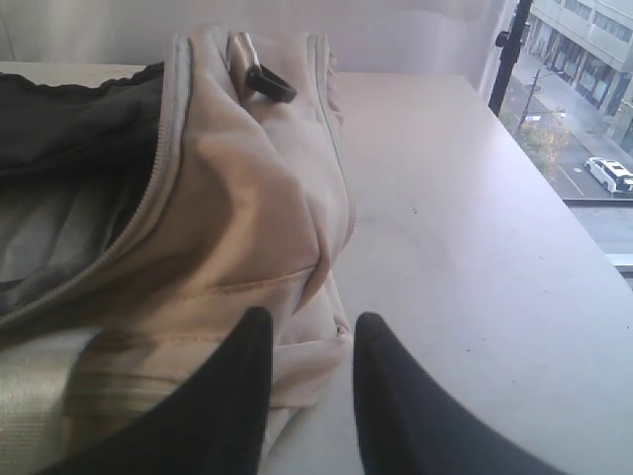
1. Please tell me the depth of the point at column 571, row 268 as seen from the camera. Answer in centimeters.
33 centimeters.
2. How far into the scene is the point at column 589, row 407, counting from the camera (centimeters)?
Estimated at 24 centimeters.
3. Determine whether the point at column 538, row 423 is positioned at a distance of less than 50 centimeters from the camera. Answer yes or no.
yes
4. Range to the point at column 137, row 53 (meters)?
0.67 meters, roughly.
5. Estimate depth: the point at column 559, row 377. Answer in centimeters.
26 centimeters or so.
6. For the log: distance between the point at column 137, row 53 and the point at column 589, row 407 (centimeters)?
It comes to 65 centimeters.
